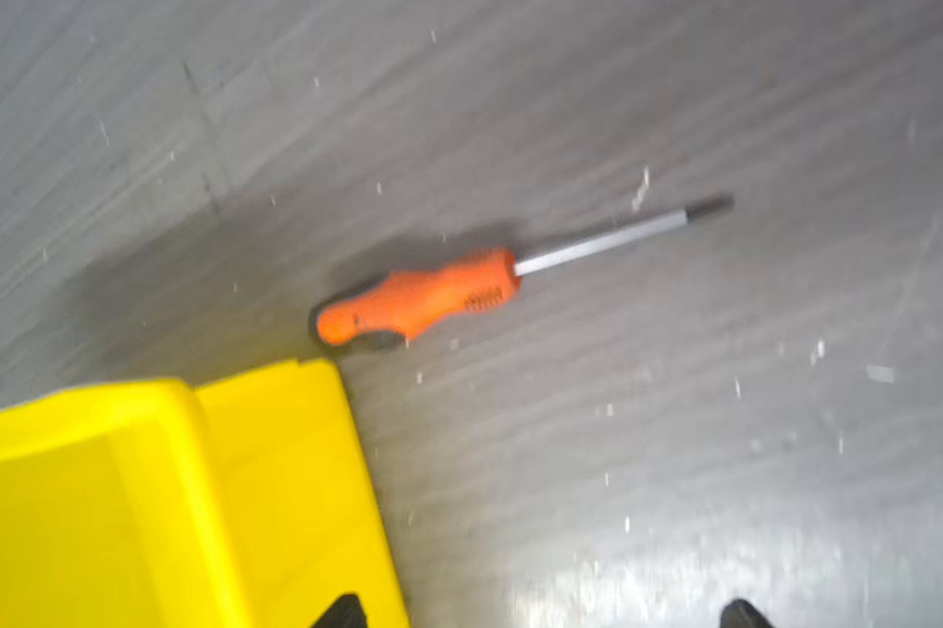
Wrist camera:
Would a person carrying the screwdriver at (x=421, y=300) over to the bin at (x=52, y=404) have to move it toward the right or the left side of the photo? left
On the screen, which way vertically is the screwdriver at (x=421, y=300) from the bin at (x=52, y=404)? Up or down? up
